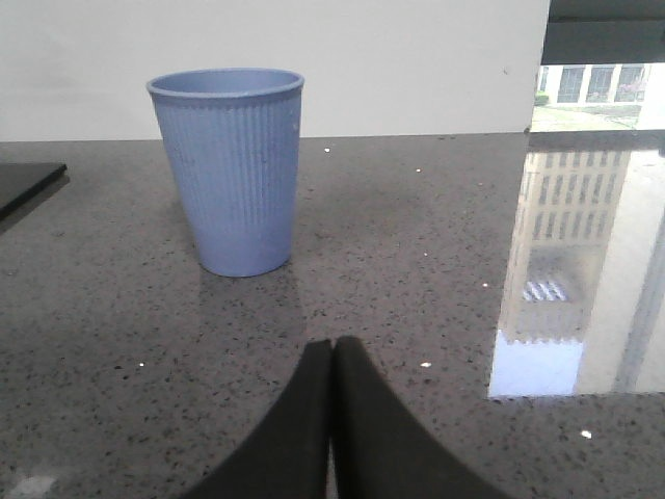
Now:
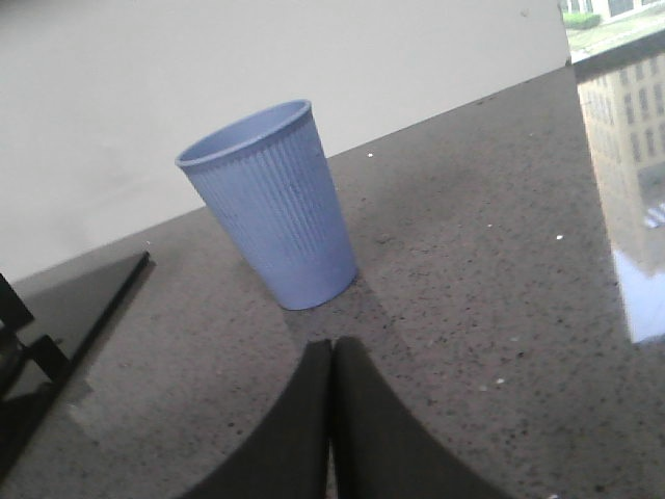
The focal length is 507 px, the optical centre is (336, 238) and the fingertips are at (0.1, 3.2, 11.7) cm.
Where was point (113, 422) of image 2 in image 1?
out of view
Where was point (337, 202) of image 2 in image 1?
[295, 184]
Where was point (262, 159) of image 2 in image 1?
[241, 116]
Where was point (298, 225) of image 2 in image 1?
[253, 193]
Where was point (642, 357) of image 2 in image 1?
[533, 414]
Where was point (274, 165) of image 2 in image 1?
[252, 127]
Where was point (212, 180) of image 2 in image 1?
[181, 118]
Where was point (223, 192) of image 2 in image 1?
[189, 134]
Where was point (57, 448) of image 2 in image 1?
out of view
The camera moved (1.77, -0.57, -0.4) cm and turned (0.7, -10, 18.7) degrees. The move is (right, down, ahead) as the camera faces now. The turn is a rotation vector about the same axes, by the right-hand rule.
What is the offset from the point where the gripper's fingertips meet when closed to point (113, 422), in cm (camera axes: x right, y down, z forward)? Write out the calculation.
Same point in image 1: out of view, so can't triangulate
Depth by eye ≈ 28.2 cm
Right of the camera ≈ -12.2 cm
Down from the camera ≈ 10.1 cm
From the fingertips = (right, down, depth) - fingertips = (-12.2, 10.1, 28.2) - (0.1, 3.2, 11.7) = (-12.3, 6.9, 16.5) cm
Would closing now pinch that exact spot? no
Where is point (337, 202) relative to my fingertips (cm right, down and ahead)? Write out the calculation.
Same point in image 1: (295, 184)
Lens distortion: small
Without the rotation = (295, 184) rotated by (-0.7, 10, -18.7) degrees = (368, 192)
Shift in x = 368 - 337 = 31 px
Pixels from centre = 368 - 336 = 32 px
Depth = (focal length * move right - pixels from centre * move ahead) / shift = (507 * 1.77 - 32 * (-0.4)) / 31 = (897.39 - (-12.8)) / 31 = 910.19 / 31 = 29.4 cm
Right of the camera = (x - centre x) * depth / focal length = (337 - 336) * 29.4 / 507 = 0.1 cm
Down from the camera = (y - centre y) * depth / focal length = (202 - 238) * 29.4 / 507 = -2.1 cm
From the fingertips = (right, down, depth) - fingertips = (0.1, -2.1, 29.4) - (0.1, 3.2, 11.7) = (0.0, -5.3, 17.7) cm
Would closing now pinch that exact spot? no
